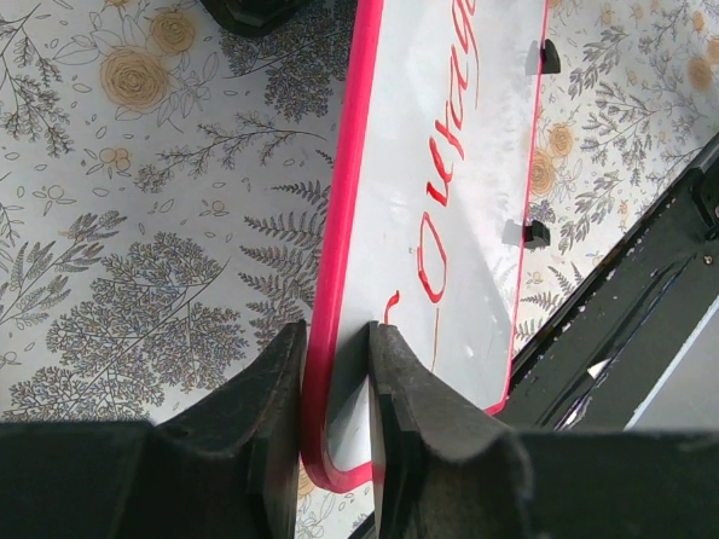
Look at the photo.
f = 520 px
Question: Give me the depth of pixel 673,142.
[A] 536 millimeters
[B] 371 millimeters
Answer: A

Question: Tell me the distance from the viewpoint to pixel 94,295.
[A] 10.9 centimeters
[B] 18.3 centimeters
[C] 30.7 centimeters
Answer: C

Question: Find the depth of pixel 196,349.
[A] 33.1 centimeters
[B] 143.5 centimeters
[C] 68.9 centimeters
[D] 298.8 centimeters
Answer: A

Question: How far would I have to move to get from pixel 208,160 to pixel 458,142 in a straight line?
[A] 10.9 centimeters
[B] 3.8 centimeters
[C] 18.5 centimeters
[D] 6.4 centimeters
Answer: C

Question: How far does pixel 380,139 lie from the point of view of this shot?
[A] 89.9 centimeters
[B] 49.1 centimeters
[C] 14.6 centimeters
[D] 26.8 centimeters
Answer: C

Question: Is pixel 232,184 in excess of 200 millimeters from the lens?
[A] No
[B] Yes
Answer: B

